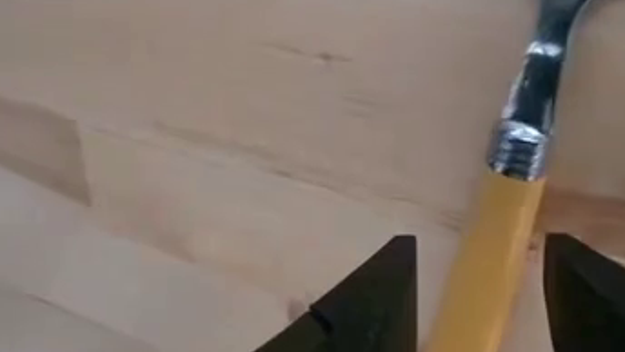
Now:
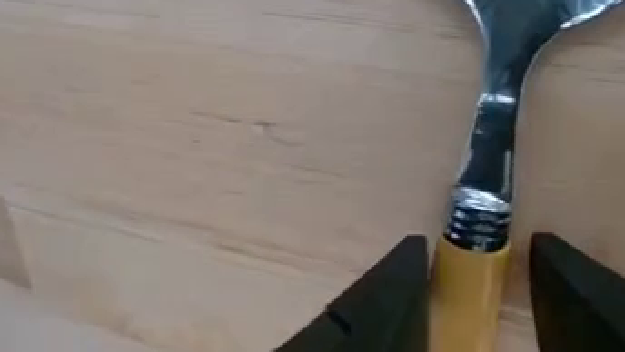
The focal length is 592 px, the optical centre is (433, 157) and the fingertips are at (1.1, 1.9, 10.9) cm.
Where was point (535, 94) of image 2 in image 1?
[581, 41]
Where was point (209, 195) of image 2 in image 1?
[270, 122]
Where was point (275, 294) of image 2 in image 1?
[322, 218]
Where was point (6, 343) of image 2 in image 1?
[59, 257]
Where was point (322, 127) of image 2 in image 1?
[381, 63]
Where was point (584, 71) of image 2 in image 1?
out of view
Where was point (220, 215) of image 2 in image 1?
[278, 141]
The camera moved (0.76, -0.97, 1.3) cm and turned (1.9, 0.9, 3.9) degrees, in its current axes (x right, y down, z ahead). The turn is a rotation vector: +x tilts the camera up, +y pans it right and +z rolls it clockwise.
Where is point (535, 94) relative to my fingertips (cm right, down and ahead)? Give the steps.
Same point in image 1: (581, 41)
Lens distortion: small
Corrected for the turn = (581, 41) rotated by (-1.9, -0.9, -3.9) degrees = (563, 52)
Shift in y = 52 − 94 = -42 px
Pixels from centre = 52 − 157 = -105 px
Depth = (focal length × move down − pixels from centre × move ahead) ÷ shift = (592 × (-0.97) − (-105) × 1.3) ÷ (-42) = (-574.24 − (-136.5)) ÷ (-42) = -437.74 ÷ (-42) = 10.4 cm
Right of the camera = (x − centre x) × depth ÷ focal length = (535 − 433) × 10.4 ÷ 592 = 1.8 cm
Down from the camera = (y − centre y) × depth ÷ focal length = (94 − 157) × 10.4 ÷ 592 = -1.1 cm
From the fingertips = (right, down, depth) − fingertips = (1.8, -1.1, 10.4) − (1.1, 1.9, 10.9) = (0.7, -3.0, -0.5) cm
Between the fingers? no
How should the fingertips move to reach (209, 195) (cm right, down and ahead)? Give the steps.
Same point in image 1: (270, 122)
Lens distortion: small
Corrected for the turn = (270, 122) rotated by (-1.9, -0.9, -3.9) degrees = (259, 153)
Shift in x = 259 − 209 = 50 px
Pixels from centre = 259 − 433 = -174 px
Depth = (focal length × move right − pixels from centre × move ahead) ÷ shift = (592 × 0.76 − (-174) × 1.3) ÷ 50 = (449.92 − (-226.2)) ÷ 50 = 676.12 ÷ 50 = 13.5 cm
Right of the camera = (x − centre x) × depth ÷ focal length = (209 − 433) × 13.5 ÷ 592 = -5.1 cm
Down from the camera = (y − centre y) × depth ÷ focal length = (195 − 157) × 13.5 ÷ 592 = 0.9 cm
From the fingertips = (right, down, depth) − fingertips = (-5.1, 0.9, 13.5) − (1.1, 1.9, 10.9) = (-6.2, -1.0, 2.6) cm
Between the fingers? no
